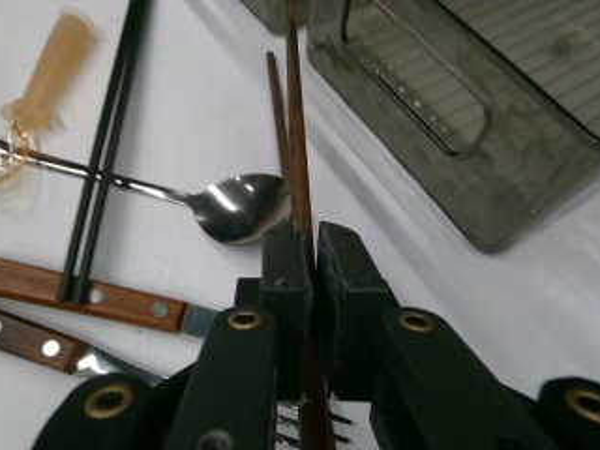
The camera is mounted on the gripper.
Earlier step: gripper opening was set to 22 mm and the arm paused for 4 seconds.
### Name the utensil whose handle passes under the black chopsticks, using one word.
Spoon

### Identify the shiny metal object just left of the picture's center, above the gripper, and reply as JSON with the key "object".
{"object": "spoon"}

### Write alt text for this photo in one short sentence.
A black gripper reaches over a white table with chopsticks, a spoon, wooden-handled utensils and a clear gray plastic container.

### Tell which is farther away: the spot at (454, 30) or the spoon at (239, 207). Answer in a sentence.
Comparing the spot at (454, 30) with the spoon at (239, 207), the object at greater depth is the spoon at (239, 207).

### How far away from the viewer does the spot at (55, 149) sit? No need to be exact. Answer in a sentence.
The image puts the spot at (55, 149) at a depth of 20cm.

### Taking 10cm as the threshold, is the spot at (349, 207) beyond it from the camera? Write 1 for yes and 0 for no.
1

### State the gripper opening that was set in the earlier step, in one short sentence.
The gripper opening was set to 22 mm.

